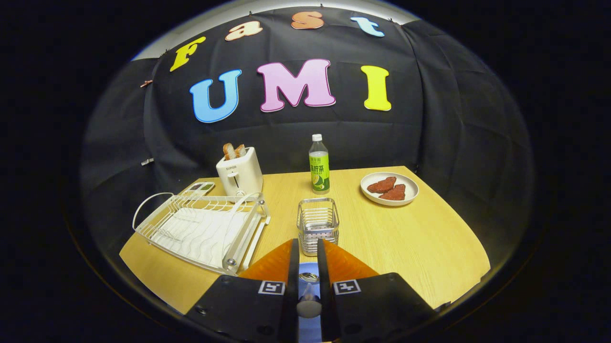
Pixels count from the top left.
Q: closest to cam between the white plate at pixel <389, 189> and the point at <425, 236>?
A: the point at <425, 236>
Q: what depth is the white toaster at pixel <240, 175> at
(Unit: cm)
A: 45.7 cm
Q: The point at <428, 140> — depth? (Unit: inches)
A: 27.8 in
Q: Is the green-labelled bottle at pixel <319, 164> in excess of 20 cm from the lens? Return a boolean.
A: true
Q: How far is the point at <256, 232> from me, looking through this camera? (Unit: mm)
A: 370 mm
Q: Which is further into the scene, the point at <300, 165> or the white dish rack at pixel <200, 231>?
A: the point at <300, 165>
